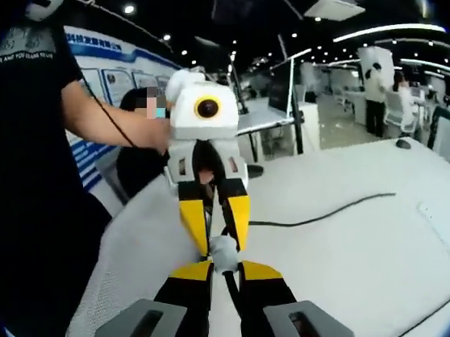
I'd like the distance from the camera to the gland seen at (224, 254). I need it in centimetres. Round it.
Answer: 11 cm
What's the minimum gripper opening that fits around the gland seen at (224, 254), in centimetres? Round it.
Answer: 2 cm
